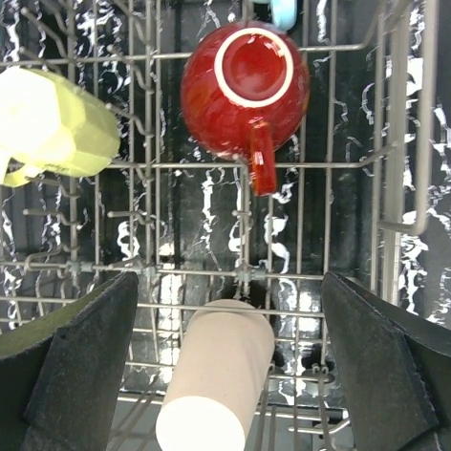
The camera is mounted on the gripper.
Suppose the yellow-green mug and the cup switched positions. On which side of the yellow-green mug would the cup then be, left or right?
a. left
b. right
a
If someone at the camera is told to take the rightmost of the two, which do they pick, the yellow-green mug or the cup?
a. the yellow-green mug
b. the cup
b
